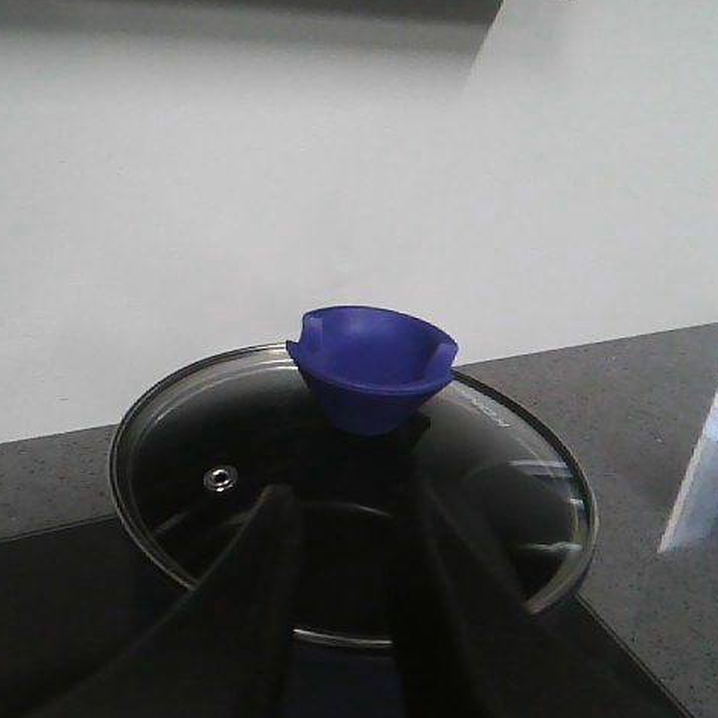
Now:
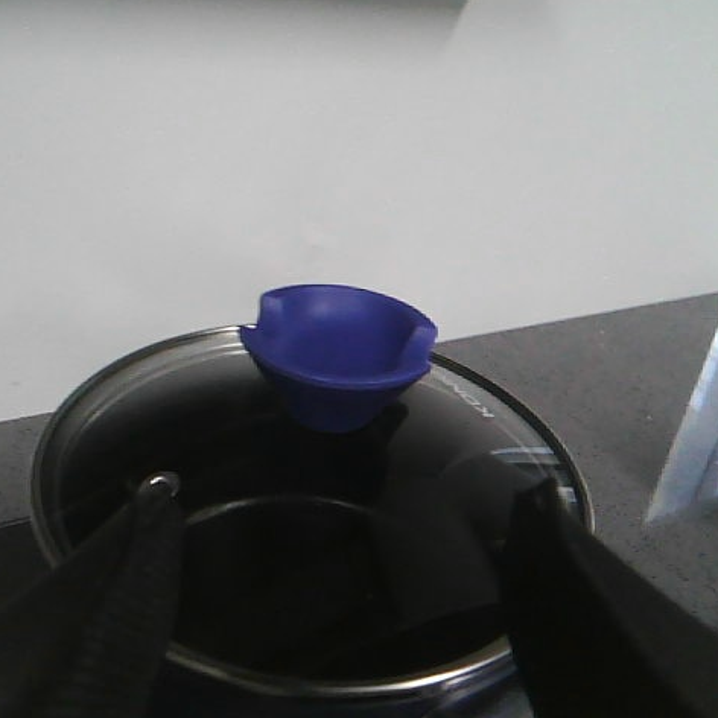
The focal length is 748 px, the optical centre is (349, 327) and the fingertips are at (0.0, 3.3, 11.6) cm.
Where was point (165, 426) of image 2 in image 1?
[218, 430]
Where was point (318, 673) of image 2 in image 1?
[351, 628]
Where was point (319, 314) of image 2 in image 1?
[354, 332]
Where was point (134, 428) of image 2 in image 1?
[191, 431]
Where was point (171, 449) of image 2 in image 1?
[226, 449]
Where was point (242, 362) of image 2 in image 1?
[284, 376]
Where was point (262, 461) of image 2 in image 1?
[303, 462]
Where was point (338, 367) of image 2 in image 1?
[372, 376]
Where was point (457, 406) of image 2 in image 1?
[475, 418]
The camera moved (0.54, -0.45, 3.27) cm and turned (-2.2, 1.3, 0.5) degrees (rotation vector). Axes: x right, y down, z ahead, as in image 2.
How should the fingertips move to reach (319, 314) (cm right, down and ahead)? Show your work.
In image 1: (354, 332)
Lens distortion: small
Corrected for the turn = (354, 332) rotated by (2.2, -1.3, -0.5) degrees = (337, 303)
Parallax in x = 337 − 319 = 18 px
Pixels from centre = 337 − 349 = -12 px
Depth = (focal length × move right − pixels from centre × move ahead) ÷ parallax = (748 × 0.54 − (-12) × 3.27) ÷ 18 = (403.92 − (-39.24)) ÷ 18 = 443.16 ÷ 18 = 24.6 cm
Right of the camera = (x − centre x) × depth ÷ focal length = (319 − 349) × 24.6 ÷ 748 = -1.0 cm
Down from the camera = (y − centre y) × depth ÷ focal length = (314 − 327) × 24.6 ÷ 748 = -0.4 cm
Offset = (right, down, depth) − fingertips = (-1.0, -0.4, 24.6) − (0.0, 3.3, 11.6) = (-1.0, -3.7, 13.0) cm
Between the fingers? no
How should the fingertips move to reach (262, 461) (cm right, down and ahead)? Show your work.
In image 1: (303, 462)
Lens distortion: small
Corrected for the turn = (303, 462) rotated by (2.2, -1.3, -0.5) degrees = (287, 433)
Parallax in y = 433 − 461 = -28 px
Pixels from centre = 433 − 327 = 106 px
Depth = (focal length × move down − pixels from centre × move ahead) ÷ parallax = (748 × (-0.45) − 106 × 3.27) ÷ (-28) = (-336.6 − 346.62) ÷ (-28) = -683.22 ÷ (-28) = 24.4 cm
Right of the camera = (x − centre x) × depth ÷ focal length = (262 − 349) × 24.4 ÷ 748 = -2.8 cm
Down from the camera = (y − centre y) × depth ÷ focal length = (461 − 327) × 24.4 ÷ 748 = 4.4 cm
Offset = (right, down, depth) − fingertips = (-2.8, 4.4, 24.4) − (0.0, 3.3, 11.6) = (-2.8, 1.1, 12.8) cm
Between the fingers? no
